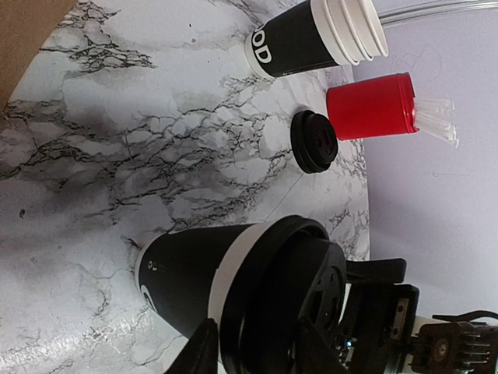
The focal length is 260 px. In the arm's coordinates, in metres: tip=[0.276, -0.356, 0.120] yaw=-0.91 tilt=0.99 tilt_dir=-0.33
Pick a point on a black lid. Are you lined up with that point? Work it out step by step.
Black lid: at (313, 139)
Spot straight below the gripper: (175, 298)
Error right in the picture ≈ 0.227 m
Error up in the picture ≈ 0.130 m
Picture right, in the arm's axes = (cos(yaw), sin(yaw)) = (cos(-0.91), sin(-0.91)) = (0.614, -0.790)
Picture up, in the arm's axes = (-sin(yaw), cos(yaw)) = (0.790, 0.614)
Move = error right × picture right + error up × picture up = 0.227 × (0.614, -0.790) + 0.130 × (0.790, 0.614) = (0.242, -0.100) m
Target = tip + move = (0.276, -0.356) + (0.242, -0.100) = (0.518, -0.456) m
Length of the move = √(0.242² + (-0.100)²) = 0.262 m
Lined up (within 0.02 m)? 0.262 ≥ 0.02, so no
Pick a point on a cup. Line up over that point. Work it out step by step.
Cup: at (376, 107)
Spot straight below the gripper: (175, 298)
Error right in the picture ≈ 0.347 m
Error up in the picture ≈ 0.204 m
Picture right, in the arm's axes = (cos(yaw), sin(yaw)) = (cos(-0.91), sin(-0.91)) = (0.614, -0.790)
Picture up, in the arm's axes = (-sin(yaw), cos(yaw)) = (0.790, 0.614)
Move = error right × picture right + error up × picture up = 0.347 × (0.614, -0.790) + 0.204 × (0.790, 0.614) = (0.374, -0.149) m
Target = tip + move = (0.276, -0.356) + (0.374, -0.149) = (0.650, -0.505) m
Length of the move = √(0.374² + (-0.149)²) = 0.403 m
Lined up already (within 0.02 m)? 0.403 ≥ 0.02, so no
